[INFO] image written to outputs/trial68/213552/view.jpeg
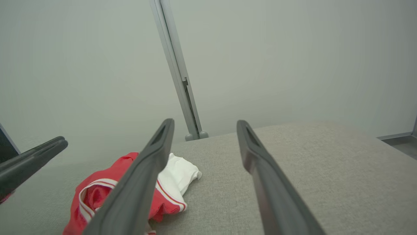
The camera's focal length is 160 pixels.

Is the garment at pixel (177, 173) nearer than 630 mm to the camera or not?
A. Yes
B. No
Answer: A. Yes
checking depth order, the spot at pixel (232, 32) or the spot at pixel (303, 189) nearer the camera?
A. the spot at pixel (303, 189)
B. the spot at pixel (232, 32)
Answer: A. the spot at pixel (303, 189)
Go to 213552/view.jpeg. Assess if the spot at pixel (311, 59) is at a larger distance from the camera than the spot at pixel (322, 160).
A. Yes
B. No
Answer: A. Yes
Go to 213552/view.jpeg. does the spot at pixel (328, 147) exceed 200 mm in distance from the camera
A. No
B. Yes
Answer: B. Yes
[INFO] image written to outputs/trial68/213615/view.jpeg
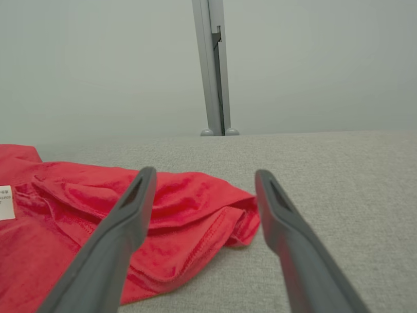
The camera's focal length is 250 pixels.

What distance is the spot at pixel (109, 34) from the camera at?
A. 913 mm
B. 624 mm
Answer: B. 624 mm
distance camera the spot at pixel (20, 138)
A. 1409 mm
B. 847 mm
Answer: B. 847 mm
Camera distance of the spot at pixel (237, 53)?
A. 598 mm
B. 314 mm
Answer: A. 598 mm
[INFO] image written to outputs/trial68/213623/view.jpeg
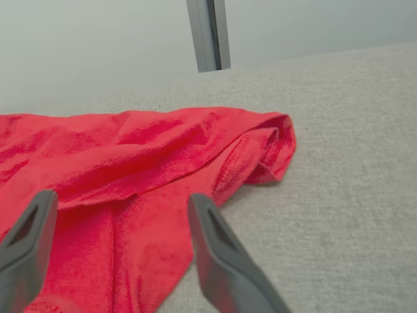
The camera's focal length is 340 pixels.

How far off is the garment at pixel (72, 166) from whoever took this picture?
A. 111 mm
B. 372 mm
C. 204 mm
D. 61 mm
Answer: C. 204 mm
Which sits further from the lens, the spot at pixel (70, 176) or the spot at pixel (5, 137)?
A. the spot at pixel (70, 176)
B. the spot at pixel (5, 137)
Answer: B. the spot at pixel (5, 137)
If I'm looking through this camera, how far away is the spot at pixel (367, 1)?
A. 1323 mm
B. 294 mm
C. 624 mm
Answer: C. 624 mm
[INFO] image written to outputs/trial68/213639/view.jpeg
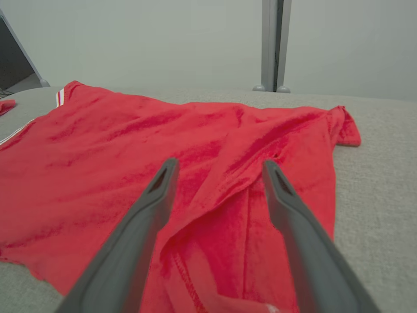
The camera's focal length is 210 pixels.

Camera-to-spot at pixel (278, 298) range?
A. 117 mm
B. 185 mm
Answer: A. 117 mm
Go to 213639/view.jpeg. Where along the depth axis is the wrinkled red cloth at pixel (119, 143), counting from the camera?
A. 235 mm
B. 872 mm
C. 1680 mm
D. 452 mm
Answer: A. 235 mm
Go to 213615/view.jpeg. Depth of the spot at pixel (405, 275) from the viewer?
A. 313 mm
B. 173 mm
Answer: B. 173 mm
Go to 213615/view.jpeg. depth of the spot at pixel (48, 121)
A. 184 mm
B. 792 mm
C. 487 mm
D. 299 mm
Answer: B. 792 mm
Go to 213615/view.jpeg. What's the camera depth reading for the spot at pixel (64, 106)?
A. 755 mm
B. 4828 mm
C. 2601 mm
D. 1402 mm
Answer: A. 755 mm
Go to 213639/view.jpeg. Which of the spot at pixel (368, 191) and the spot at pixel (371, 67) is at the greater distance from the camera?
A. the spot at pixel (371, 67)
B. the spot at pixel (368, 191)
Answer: A. the spot at pixel (371, 67)
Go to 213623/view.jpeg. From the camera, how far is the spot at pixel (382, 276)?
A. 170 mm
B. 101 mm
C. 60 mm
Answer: A. 170 mm
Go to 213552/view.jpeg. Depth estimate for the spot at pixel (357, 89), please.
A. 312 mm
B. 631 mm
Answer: B. 631 mm
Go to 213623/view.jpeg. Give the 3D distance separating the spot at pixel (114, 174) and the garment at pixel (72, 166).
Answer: 28 mm
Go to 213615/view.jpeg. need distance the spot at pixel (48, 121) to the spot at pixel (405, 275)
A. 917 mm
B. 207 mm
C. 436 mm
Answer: A. 917 mm
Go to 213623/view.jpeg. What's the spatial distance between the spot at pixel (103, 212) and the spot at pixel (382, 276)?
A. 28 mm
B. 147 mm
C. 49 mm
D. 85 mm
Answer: B. 147 mm
